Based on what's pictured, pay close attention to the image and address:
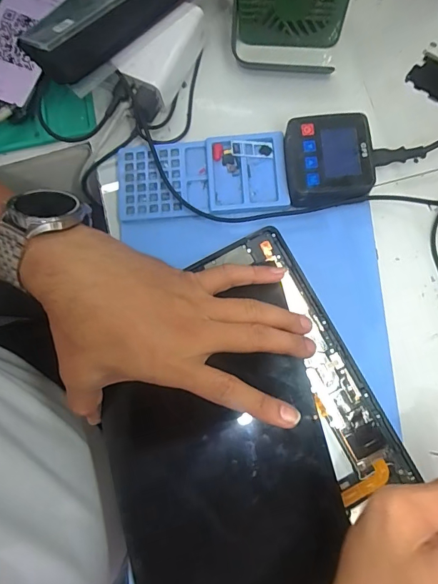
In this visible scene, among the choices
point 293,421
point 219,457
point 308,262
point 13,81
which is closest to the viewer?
point 293,421

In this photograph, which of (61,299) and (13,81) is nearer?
(61,299)

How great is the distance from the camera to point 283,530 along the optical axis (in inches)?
12.22

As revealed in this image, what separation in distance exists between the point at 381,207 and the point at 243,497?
268 millimetres

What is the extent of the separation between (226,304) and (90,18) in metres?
0.247

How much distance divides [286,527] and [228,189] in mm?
278

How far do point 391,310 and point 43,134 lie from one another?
36.0cm

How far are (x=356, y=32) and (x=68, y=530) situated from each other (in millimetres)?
514

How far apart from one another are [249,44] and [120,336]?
12.59 inches

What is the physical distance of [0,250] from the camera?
0.889ft

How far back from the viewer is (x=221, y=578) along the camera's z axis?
0.309 metres

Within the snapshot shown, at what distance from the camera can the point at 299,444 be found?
12.29 inches

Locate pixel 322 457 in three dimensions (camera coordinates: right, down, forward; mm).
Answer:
(78, 124, 308)

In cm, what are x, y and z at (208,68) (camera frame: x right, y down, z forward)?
(-0.9, -21.9, 41.1)

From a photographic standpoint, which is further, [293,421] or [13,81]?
[13,81]

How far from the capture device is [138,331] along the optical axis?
27.0 cm

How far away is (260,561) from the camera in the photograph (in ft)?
1.012

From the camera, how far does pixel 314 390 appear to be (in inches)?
13.13

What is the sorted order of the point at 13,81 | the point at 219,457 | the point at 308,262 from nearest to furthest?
the point at 219,457 < the point at 308,262 < the point at 13,81

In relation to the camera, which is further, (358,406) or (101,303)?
(358,406)

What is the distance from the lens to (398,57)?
393mm

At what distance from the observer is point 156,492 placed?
0.323 m

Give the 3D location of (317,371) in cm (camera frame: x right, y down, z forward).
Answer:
(8.0, 6.5, 33.5)
